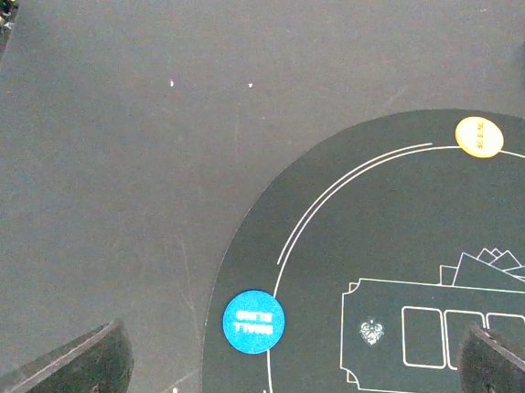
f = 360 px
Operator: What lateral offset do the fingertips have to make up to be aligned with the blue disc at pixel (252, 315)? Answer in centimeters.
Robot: 3.6 cm left.
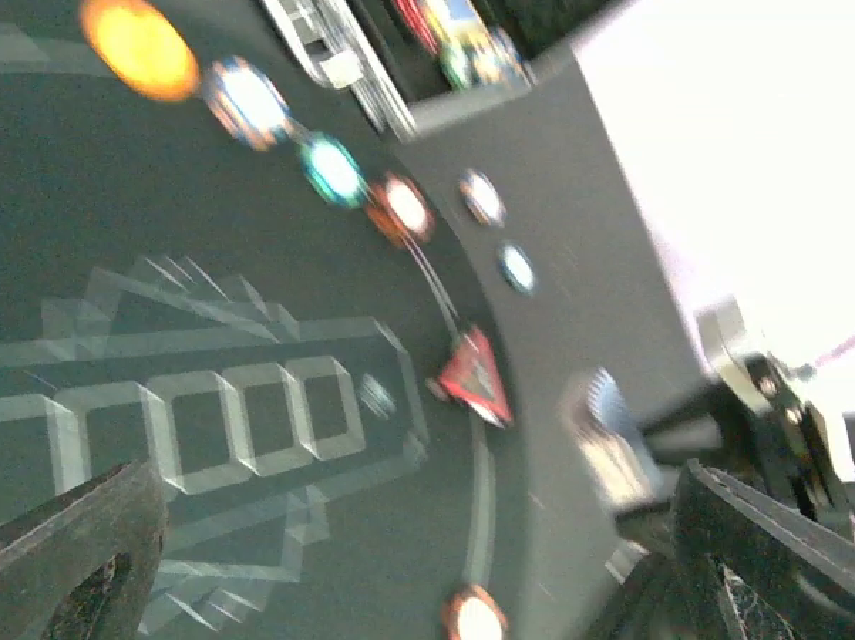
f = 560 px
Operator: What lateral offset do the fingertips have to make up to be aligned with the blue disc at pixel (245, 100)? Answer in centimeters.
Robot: 10.4 cm left.
